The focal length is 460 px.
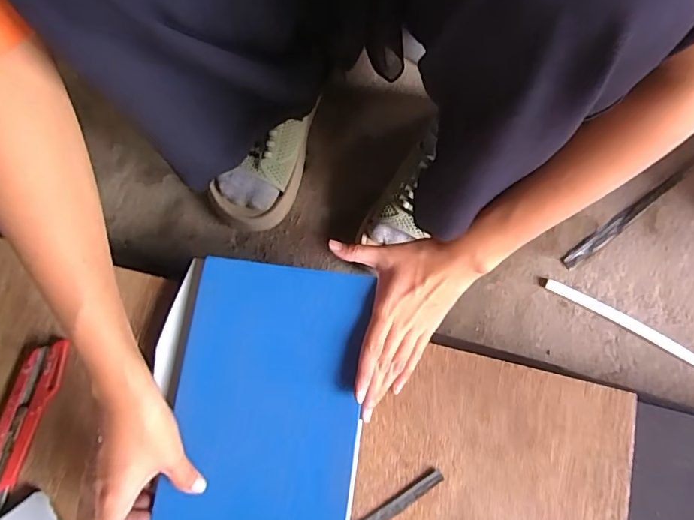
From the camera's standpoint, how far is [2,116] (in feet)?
0.875

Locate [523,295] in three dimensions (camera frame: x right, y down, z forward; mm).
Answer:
(201, 38, 517)

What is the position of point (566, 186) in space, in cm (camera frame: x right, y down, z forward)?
(16.1, -5.4, 32.7)

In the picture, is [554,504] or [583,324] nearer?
[554,504]

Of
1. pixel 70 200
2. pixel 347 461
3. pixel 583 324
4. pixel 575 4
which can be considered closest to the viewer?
pixel 575 4

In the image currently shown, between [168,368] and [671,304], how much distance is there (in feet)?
1.723

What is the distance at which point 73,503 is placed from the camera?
1.363ft

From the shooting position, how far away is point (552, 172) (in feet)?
1.070

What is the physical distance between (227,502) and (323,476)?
0.075 m

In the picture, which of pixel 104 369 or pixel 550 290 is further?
pixel 550 290

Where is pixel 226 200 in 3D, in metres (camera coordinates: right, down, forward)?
(-0.130, -0.067, 0.513)

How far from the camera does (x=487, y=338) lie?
50.6cm

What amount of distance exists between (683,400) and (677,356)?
4.5 centimetres

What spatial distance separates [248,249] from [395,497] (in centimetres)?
29.1

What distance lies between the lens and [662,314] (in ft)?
1.642

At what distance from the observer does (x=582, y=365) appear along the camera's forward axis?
49.7 cm

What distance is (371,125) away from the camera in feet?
1.894

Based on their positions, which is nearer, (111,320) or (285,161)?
(111,320)

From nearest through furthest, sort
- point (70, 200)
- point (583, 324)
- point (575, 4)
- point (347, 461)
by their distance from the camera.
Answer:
point (575, 4) → point (70, 200) → point (347, 461) → point (583, 324)

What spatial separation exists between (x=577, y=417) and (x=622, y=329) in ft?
0.497

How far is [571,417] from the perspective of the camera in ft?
1.326

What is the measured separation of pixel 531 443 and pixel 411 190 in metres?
0.258

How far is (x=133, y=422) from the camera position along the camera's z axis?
1.066 feet
